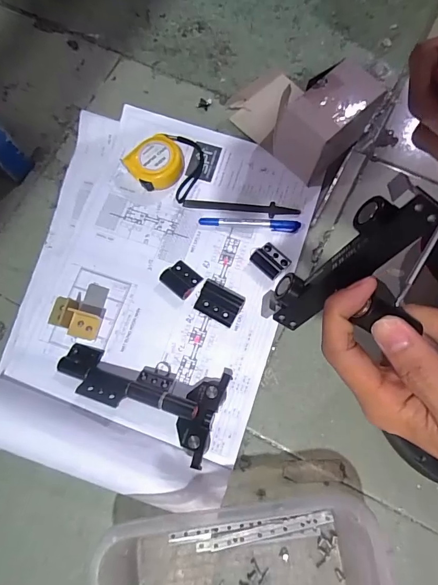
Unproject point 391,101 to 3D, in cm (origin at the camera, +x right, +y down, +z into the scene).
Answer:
(24.7, -27.2, 55.5)

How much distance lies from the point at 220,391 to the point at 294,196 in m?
0.274

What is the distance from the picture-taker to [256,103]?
1.786 feet

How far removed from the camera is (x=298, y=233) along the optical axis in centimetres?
50.3

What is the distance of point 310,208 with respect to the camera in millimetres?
511

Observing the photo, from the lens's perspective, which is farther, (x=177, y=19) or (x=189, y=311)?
(x=177, y=19)

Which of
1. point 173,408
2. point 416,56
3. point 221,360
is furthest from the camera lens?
point 221,360

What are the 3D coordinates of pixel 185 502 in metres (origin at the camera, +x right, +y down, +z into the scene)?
(-0.035, 0.218, 0.390)

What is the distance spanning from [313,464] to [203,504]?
0.435 feet

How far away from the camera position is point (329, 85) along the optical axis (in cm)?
45.5

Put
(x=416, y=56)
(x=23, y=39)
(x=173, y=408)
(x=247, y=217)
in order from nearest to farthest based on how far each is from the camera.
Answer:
(x=416, y=56) → (x=173, y=408) → (x=247, y=217) → (x=23, y=39)

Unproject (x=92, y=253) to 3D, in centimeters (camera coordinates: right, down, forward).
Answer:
(-16.3, -4.9, 49.5)

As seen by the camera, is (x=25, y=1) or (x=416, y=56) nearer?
(x=416, y=56)

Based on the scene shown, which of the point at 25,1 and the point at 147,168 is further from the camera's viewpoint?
the point at 25,1

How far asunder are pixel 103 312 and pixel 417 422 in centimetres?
37.7

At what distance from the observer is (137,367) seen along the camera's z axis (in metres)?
0.458

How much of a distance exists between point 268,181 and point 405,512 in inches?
16.92

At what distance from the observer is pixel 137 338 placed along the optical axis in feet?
1.534

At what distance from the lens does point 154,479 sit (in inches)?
15.52

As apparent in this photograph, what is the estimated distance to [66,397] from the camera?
44.0 cm

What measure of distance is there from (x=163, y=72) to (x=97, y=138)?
0.143 metres

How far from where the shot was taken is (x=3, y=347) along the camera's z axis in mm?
467

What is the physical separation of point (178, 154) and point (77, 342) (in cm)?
27.4
